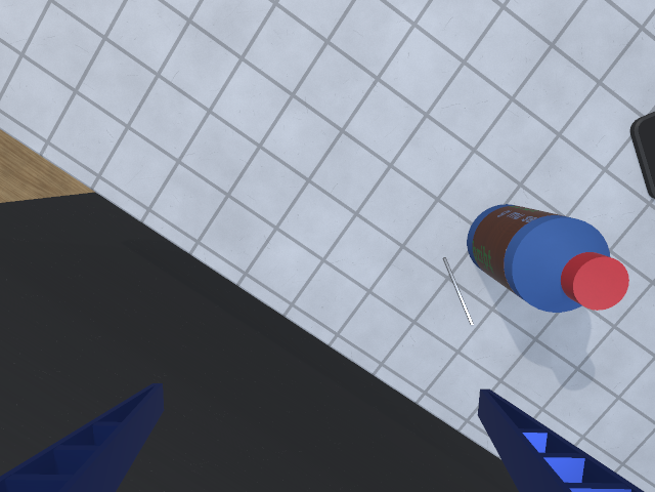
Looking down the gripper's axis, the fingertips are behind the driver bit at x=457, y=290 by 9.4 inches.
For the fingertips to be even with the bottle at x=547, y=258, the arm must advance 5.1 inches.
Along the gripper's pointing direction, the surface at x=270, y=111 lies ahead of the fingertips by 9.6 inches.
